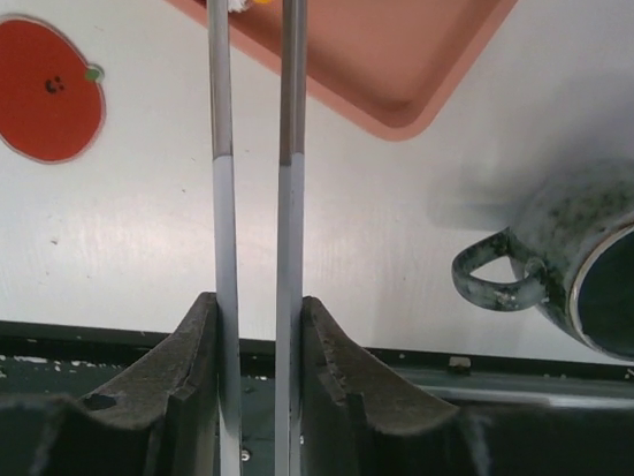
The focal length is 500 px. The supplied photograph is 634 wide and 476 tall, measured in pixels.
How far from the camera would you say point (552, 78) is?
0.289 m

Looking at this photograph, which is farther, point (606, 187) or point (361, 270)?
point (361, 270)

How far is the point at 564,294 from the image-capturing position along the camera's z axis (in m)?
0.248

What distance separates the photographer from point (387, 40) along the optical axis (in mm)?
271

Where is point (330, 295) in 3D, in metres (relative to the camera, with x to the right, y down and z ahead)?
(0.009, 0.040, 0.345)

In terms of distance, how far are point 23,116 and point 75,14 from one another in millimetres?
73

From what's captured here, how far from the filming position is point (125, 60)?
28.6 cm

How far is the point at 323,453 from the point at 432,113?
21.3cm

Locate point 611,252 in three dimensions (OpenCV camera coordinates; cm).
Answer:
(17.8, 0.9, 31.9)

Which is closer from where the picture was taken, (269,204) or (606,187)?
(606,187)

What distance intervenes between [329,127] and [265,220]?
0.238 feet

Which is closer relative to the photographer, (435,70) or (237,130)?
(435,70)

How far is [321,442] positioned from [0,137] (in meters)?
0.317

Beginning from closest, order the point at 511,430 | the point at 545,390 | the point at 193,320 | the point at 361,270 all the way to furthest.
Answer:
the point at 511,430
the point at 193,320
the point at 361,270
the point at 545,390

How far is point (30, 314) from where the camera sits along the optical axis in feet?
1.170

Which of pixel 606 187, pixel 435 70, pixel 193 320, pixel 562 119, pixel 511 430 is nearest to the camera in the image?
pixel 511 430

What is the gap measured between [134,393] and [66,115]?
0.277 meters

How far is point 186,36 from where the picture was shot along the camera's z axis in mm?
281

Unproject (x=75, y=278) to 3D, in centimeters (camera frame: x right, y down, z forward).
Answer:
(-17.5, 2.9, 34.4)

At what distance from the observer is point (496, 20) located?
0.246 m

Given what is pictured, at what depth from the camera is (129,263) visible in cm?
33.8

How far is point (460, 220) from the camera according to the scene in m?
0.323

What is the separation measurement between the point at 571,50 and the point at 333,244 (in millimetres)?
172
